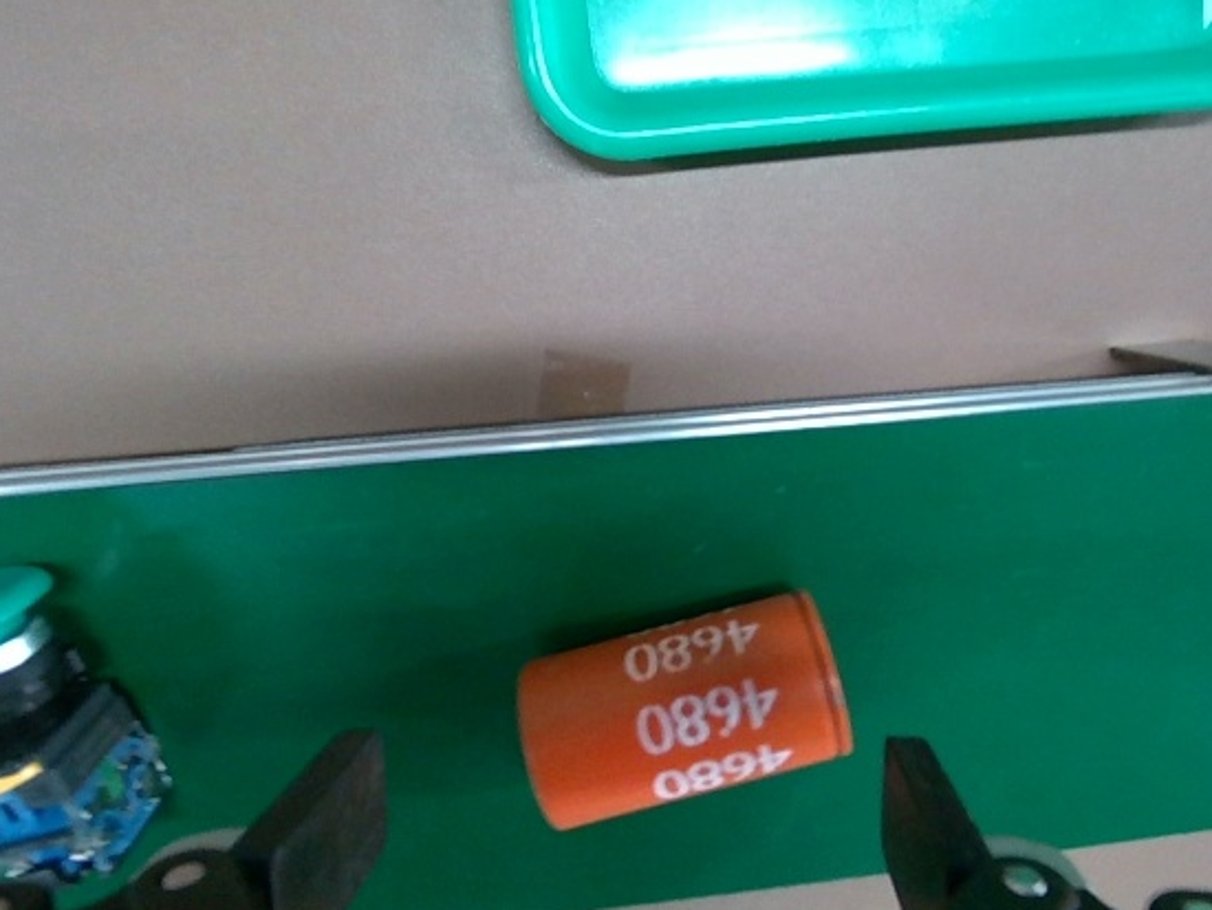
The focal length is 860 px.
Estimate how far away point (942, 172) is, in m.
0.29
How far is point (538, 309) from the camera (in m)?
0.29
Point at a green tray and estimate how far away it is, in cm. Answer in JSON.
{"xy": [719, 31], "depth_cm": 27.0}
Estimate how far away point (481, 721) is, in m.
0.24
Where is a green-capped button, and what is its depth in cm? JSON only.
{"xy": [14, 587], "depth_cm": 21.4}
